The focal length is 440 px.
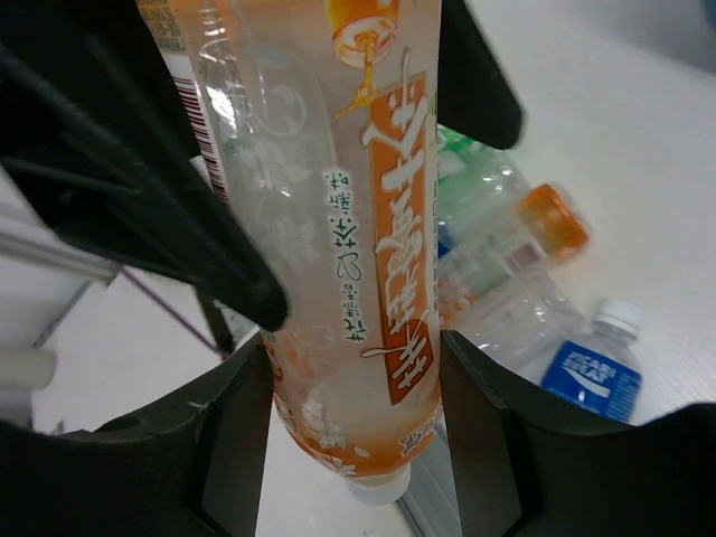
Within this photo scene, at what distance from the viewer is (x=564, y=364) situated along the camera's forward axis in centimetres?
32.1

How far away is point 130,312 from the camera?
2.526ft

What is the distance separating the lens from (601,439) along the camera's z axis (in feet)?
0.147

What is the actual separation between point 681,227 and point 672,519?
1.288 ft

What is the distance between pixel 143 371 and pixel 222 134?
28.09 inches

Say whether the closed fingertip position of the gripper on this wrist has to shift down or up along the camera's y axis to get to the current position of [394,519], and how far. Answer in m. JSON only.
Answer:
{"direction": "down", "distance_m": 0.207}

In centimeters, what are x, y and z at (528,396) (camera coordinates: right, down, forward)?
(3.3, 2.5, 8.8)

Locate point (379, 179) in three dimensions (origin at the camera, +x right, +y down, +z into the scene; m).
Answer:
(0.003, -0.018, 0.086)

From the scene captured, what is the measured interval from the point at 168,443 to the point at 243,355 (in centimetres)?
5.6

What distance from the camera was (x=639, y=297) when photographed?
0.355 metres

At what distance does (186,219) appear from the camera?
93 millimetres

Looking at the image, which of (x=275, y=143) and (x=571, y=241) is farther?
(x=571, y=241)

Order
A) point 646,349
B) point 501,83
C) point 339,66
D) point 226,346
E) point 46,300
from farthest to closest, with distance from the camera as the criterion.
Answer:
point 46,300, point 226,346, point 646,349, point 501,83, point 339,66

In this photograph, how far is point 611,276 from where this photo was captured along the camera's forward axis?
0.371 metres

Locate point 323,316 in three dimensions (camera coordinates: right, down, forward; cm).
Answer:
(-0.9, 1.0, 10.1)

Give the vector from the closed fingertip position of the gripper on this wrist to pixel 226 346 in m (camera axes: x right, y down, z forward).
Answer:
(-0.185, 0.078, 0.450)

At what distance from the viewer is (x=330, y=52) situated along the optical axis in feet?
0.240

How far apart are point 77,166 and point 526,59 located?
501mm

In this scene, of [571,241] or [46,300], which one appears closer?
[571,241]

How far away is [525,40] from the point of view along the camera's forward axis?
492 millimetres

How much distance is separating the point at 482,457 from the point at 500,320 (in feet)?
1.104

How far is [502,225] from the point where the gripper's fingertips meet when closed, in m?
0.270

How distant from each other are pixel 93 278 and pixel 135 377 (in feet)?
0.815

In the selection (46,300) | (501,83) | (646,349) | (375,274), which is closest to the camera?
(375,274)

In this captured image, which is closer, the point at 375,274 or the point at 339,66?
the point at 339,66

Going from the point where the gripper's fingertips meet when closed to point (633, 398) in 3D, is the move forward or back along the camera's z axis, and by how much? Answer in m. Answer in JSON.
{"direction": "forward", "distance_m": 0.155}

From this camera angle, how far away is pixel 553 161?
431mm
